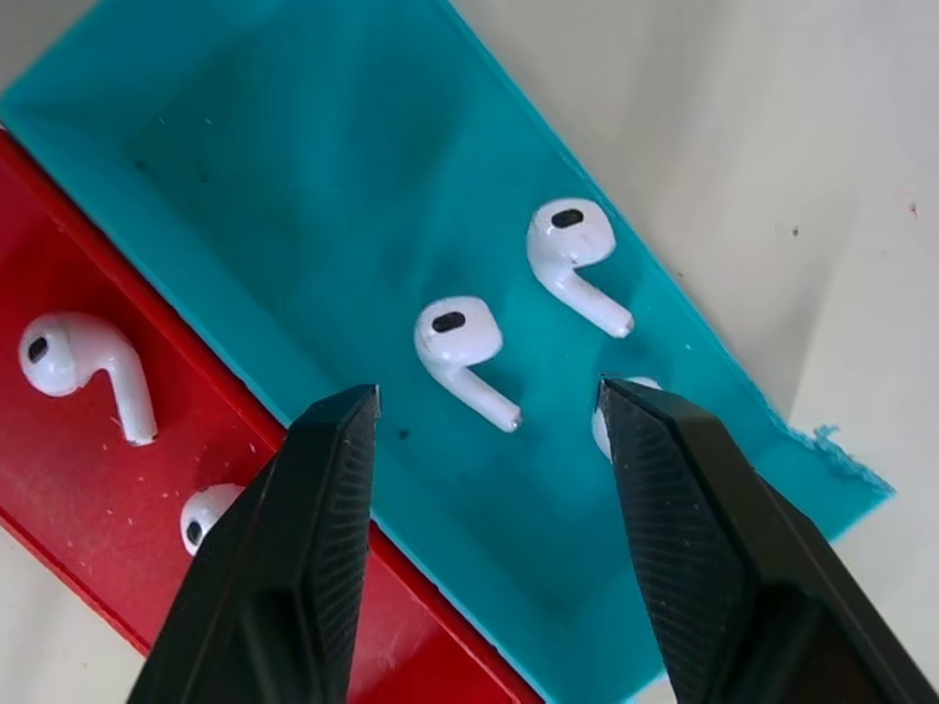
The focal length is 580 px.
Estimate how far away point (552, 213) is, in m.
0.124
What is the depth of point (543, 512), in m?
0.144
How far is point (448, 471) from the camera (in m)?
0.142
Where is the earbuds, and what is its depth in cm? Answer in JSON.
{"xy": [458, 341], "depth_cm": 12.4}
